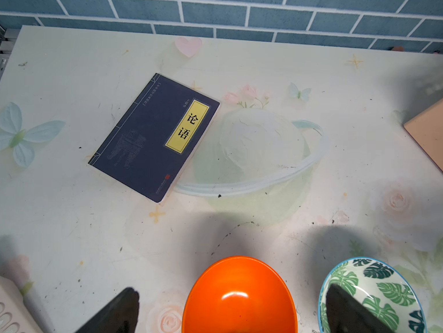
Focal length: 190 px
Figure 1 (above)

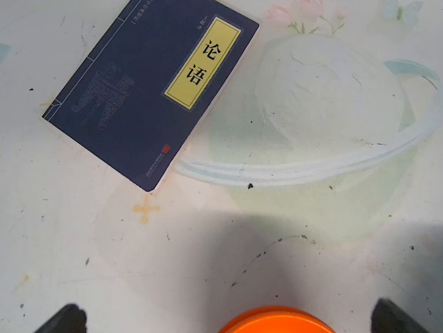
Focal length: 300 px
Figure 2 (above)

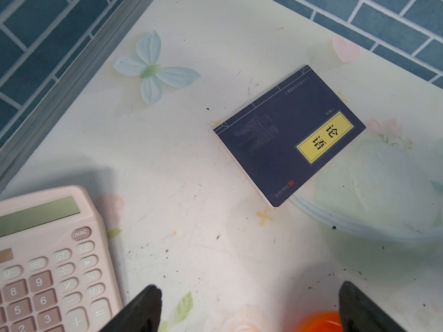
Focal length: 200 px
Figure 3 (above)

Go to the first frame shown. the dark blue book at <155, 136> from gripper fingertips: 266 millimeters
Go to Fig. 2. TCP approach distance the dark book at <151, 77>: 212 millimeters
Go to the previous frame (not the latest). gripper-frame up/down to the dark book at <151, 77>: Up by 5 millimeters
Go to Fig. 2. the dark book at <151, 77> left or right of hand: Left
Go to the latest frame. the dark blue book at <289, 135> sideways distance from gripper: Right by 55 millimeters
